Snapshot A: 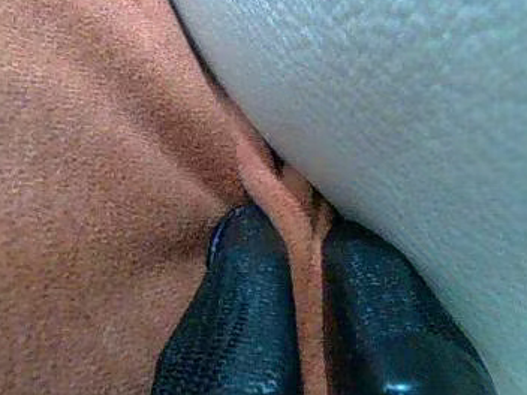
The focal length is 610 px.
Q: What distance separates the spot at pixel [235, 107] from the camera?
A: 92 mm.
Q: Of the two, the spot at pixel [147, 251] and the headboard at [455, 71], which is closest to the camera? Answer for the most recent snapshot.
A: The headboard at [455, 71].
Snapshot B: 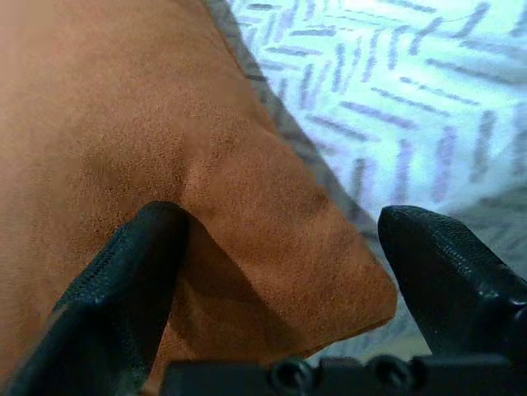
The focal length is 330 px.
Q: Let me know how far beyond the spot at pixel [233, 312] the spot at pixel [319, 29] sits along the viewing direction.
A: 85 mm.
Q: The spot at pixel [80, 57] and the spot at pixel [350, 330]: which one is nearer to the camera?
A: The spot at pixel [350, 330].
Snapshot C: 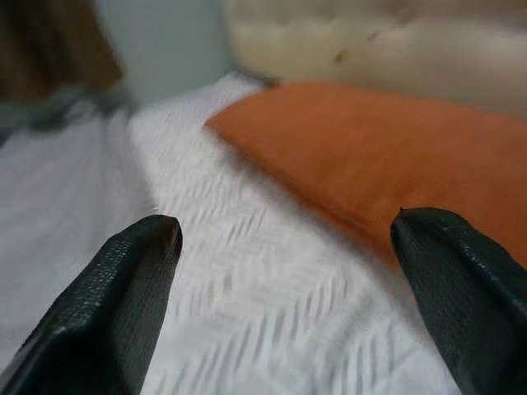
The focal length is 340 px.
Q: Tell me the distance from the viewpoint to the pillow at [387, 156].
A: 324 mm.
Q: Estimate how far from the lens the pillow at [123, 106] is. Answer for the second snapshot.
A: 112 mm.
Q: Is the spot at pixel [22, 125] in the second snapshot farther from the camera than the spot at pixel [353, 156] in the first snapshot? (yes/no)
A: Yes.
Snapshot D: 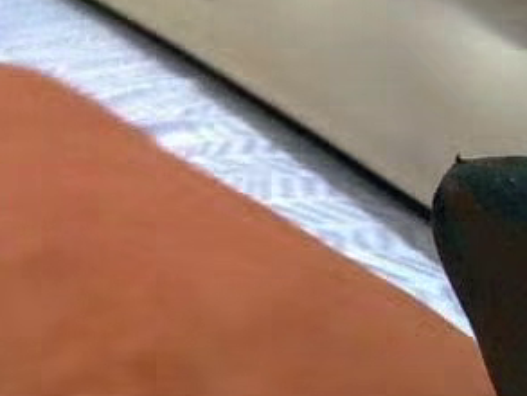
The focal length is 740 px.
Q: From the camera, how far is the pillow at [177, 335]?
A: 308 mm.
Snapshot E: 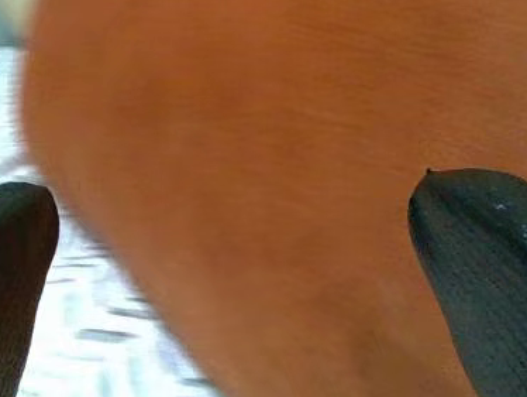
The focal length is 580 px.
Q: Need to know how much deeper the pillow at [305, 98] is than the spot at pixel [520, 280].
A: 116 mm.
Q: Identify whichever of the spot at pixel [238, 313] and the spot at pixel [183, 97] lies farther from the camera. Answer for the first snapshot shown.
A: The spot at pixel [183, 97].
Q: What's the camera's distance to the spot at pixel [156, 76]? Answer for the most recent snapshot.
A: 261 mm.
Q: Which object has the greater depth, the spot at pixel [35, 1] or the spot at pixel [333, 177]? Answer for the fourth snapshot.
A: The spot at pixel [35, 1].
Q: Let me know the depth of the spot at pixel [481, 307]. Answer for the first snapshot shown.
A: 74 mm.
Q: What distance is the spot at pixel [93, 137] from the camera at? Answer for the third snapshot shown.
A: 830 mm.
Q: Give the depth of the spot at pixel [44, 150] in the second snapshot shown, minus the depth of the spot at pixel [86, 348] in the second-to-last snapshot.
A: -184 mm.
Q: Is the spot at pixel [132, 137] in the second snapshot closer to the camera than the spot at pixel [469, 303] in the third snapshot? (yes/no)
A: No.
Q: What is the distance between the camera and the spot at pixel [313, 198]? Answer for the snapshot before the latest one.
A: 565 mm.
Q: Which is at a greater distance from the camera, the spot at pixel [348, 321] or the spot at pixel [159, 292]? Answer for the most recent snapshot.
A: The spot at pixel [159, 292].
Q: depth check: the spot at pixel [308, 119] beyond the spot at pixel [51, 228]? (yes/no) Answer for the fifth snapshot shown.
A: Yes.
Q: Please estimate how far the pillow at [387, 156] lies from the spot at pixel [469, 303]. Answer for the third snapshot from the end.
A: 276 mm.
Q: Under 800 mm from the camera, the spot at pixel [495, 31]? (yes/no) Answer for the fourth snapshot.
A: Yes.
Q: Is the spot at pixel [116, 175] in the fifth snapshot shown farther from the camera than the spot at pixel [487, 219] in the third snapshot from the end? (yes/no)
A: Yes.
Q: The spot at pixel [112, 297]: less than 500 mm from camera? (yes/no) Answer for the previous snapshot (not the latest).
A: Yes.
